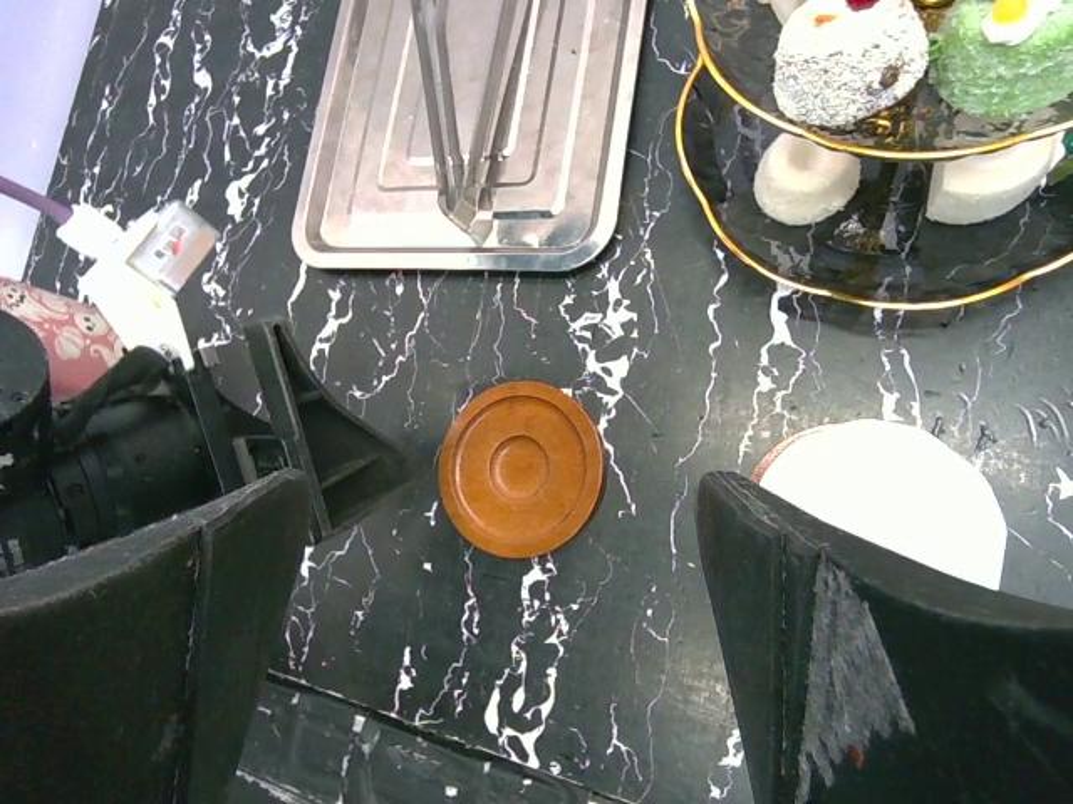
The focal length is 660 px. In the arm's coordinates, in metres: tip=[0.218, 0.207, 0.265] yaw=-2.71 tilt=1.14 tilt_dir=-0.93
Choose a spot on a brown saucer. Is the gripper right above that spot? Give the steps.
Brown saucer: at (523, 448)
Spot straight below the gripper: (690, 523)
Gap right in the picture ≈ -0.099 m
Gap up in the picture ≈ 0.049 m
Picture right, in the arm's axes = (cos(yaw), sin(yaw)) = (cos(-2.71), sin(-2.71)) = (-0.908, -0.418)
Picture up, in the arm's axes = (-sin(yaw), cos(yaw)) = (0.418, -0.908)
Move = gap right × picture right + gap up × picture up = -0.099 × (-0.908, -0.418) + 0.049 × (0.418, -0.908) = (0.110, -0.003) m
Target = tip + move = (0.218, 0.207) + (0.110, -0.003) = (0.328, 0.204) m
Length of the move = √(0.110² + (-0.003)²) = 0.110 m
Lined up (within 0.02 m)? 0.110 ≥ 0.02, so no
